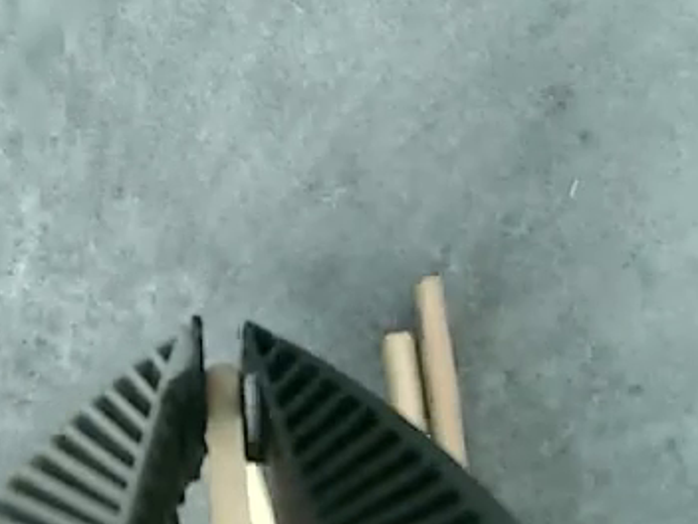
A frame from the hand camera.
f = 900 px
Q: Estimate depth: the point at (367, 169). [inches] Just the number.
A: 8.5
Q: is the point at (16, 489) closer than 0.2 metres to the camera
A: Yes.
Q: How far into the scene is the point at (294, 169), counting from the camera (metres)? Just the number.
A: 0.210
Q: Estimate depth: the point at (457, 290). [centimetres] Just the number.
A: 22.5
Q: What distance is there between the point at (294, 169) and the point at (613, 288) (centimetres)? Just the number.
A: 8.9
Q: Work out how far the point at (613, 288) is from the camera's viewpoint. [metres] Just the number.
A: 0.237
